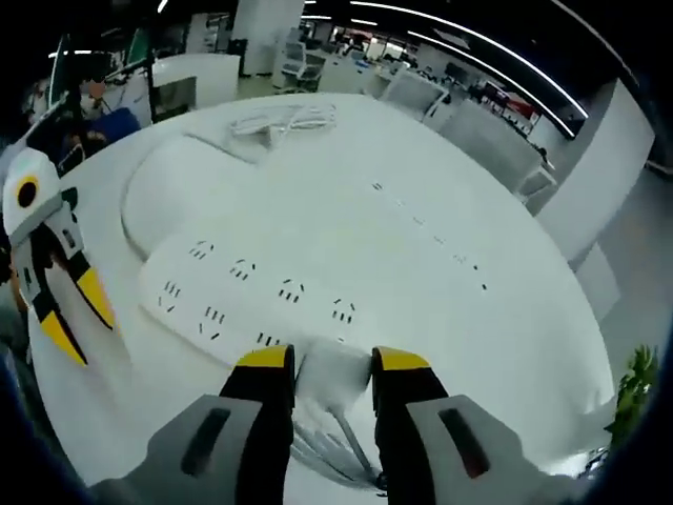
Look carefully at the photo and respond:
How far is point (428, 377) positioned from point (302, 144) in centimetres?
38.9

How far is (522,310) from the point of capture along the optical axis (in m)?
0.27

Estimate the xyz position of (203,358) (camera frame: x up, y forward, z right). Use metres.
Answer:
(-0.087, 0.142, -0.108)

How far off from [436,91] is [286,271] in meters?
1.73

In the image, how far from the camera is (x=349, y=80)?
73.93 inches

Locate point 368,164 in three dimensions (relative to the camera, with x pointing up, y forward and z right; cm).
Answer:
(15.7, 37.7, 5.9)

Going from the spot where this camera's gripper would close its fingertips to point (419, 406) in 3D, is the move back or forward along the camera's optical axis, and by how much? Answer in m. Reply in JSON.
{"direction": "back", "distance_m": 0.070}

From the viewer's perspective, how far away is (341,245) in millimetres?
249

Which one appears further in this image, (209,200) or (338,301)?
(209,200)

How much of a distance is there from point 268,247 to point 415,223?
211mm

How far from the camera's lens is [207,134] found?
32.4 centimetres

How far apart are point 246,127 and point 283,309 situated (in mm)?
328

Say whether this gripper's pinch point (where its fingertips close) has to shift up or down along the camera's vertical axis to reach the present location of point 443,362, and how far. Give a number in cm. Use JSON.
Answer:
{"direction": "down", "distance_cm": 6.1}

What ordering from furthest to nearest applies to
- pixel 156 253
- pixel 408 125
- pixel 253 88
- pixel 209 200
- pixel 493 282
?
pixel 253 88, pixel 408 125, pixel 493 282, pixel 209 200, pixel 156 253

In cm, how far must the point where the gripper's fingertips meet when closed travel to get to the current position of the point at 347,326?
6.6

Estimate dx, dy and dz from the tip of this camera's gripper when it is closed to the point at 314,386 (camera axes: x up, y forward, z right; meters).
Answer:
(-0.015, -0.028, -0.022)

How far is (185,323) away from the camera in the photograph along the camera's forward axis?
5.68 inches

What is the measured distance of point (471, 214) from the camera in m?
0.39

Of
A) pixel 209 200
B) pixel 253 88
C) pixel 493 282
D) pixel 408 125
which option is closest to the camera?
pixel 209 200

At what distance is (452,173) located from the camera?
1.612 feet

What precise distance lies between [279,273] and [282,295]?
23mm

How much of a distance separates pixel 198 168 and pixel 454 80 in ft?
15.15

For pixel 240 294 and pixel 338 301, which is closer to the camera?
pixel 240 294

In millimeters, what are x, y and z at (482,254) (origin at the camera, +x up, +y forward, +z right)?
(-4, 321, 250)

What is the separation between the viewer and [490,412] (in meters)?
0.16

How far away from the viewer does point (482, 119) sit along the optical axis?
0.66 m

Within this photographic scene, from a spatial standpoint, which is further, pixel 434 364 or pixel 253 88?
pixel 253 88
